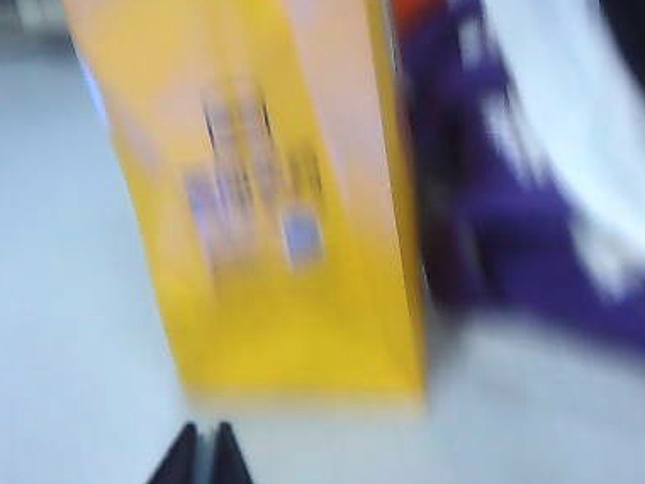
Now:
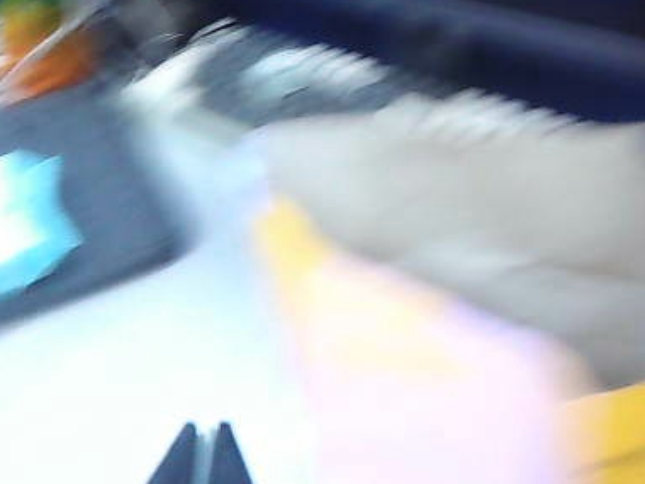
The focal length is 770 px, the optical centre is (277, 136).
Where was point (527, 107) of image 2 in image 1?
out of view
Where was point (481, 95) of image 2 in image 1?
out of view
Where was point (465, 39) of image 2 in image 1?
out of view
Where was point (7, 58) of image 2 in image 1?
out of view
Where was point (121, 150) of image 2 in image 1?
out of view
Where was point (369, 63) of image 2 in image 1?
out of view
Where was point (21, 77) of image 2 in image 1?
out of view
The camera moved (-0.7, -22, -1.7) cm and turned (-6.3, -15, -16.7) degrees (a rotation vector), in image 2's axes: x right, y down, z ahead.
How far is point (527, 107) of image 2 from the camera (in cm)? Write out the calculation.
In image 1: out of view, so can't triangulate
Estimated depth ≈ 70.9 cm
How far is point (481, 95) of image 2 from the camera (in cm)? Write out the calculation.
In image 1: out of view, so can't triangulate
Estimated depth ≈ 72.3 cm
